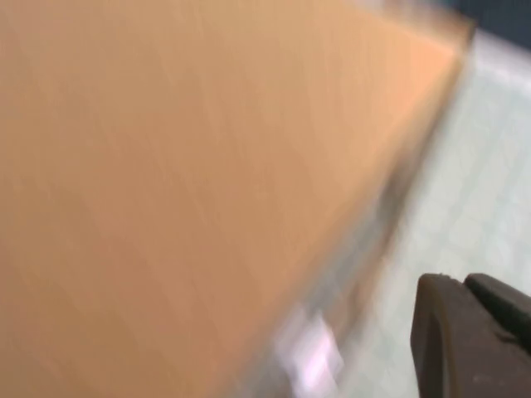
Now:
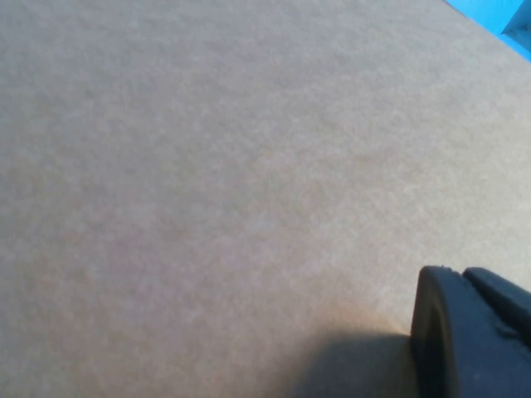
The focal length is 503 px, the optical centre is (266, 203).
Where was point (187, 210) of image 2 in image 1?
[65, 247]
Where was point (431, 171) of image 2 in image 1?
[249, 153]
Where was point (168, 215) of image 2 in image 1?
[53, 254]
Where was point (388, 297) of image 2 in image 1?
[206, 257]
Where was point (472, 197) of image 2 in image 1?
[280, 163]
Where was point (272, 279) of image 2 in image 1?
[124, 272]
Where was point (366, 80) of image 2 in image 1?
[199, 97]
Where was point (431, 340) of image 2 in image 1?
on the gripper
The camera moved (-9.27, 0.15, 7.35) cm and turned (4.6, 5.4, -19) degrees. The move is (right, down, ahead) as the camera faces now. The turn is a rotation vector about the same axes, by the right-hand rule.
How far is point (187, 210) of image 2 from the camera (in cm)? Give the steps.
In image 1: (65, 247)
Lens distortion: small
Corrected for the turn = (65, 247) rotated by (-4.6, -5.4, 19) degrees = (-3, 211)
Disparity in x = -3 - 187 = -190 px
Pixels from centre = -3 - 266 = -269 px
Depth = (focal length * move right - pixels from centre * move ahead) / disparity = (503 * (-9.27) - (-269) * 7.35) / (-190) = (-4662.81 - (-1977.15)) / (-190) = -2685.66 / (-190) = 14.1 cm
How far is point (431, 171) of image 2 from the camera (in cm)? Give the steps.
In image 1: (249, 153)
Lens distortion: small
Corrected for the turn = (249, 153) rotated by (-4.6, -5.4, 19) degrees = (213, 182)
Disparity in x = 213 - 431 = -218 px
Pixels from centre = 213 - 266 = -53 px
Depth = (focal length * move right - pixels from centre * move ahead) / disparity = (503 * (-9.27) - (-53) * 7.35) / (-218) = (-4662.81 - (-389.55)) / (-218) = -4273.26 / (-218) = 19.6 cm
